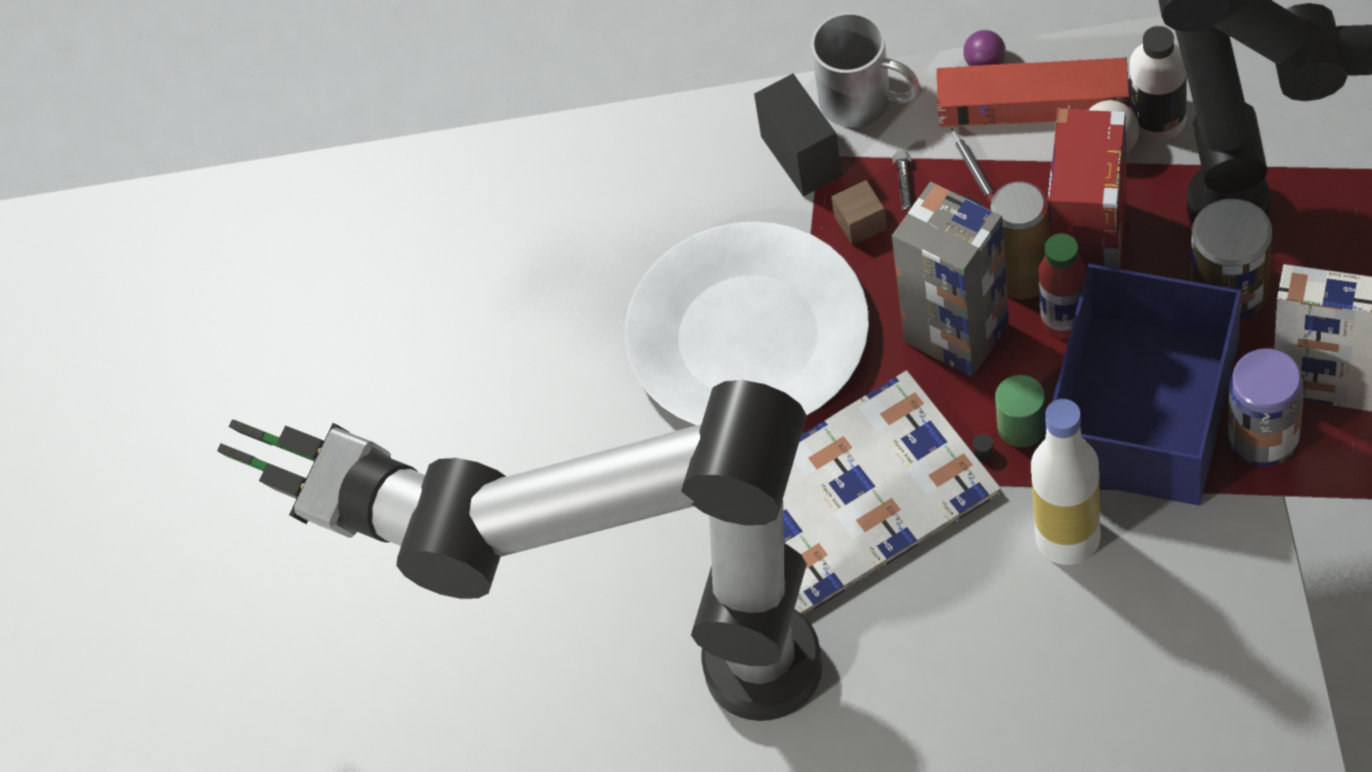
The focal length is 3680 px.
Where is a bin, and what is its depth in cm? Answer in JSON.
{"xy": [1151, 377], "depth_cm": 347.6}
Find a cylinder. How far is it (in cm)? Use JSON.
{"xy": [1020, 410], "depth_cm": 341.1}
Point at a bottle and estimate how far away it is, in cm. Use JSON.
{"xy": [1065, 489], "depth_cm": 326.9}
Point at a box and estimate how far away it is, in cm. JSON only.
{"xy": [1027, 90], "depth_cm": 361.4}
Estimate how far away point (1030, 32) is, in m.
4.68
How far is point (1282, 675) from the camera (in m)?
3.31
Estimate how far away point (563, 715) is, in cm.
337.2
